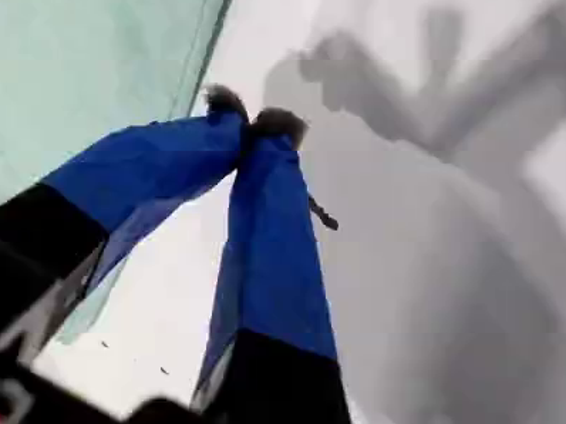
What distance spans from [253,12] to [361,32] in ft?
0.13

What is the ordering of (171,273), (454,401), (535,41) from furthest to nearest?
(171,273), (454,401), (535,41)

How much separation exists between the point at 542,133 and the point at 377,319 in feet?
0.24

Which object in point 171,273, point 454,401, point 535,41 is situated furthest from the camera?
point 171,273

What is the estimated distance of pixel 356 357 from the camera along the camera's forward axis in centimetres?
21.6

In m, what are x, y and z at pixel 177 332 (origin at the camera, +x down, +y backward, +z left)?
(0.046, -0.268, 0.041)

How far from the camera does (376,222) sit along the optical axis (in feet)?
0.65

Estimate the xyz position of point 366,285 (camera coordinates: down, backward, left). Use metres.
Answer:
(0.021, -0.206, -0.024)

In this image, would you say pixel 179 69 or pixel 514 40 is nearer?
pixel 514 40

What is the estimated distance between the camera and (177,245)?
0.26 metres

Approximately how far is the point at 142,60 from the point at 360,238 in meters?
0.10

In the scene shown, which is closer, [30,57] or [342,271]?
[342,271]

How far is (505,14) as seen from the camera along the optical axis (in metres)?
0.16

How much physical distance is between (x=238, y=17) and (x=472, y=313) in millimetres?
110

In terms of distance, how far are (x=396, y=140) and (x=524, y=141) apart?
34mm

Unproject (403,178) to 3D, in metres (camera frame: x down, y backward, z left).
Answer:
(-0.009, -0.188, -0.032)

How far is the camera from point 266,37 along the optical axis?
206 mm

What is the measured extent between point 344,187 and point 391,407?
0.07 metres

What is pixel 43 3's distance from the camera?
0.869 ft

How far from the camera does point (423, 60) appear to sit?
17.5cm

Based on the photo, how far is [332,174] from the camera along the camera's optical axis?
8.01 inches

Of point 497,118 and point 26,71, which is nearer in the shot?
point 497,118

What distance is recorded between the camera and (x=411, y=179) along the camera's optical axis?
186 millimetres
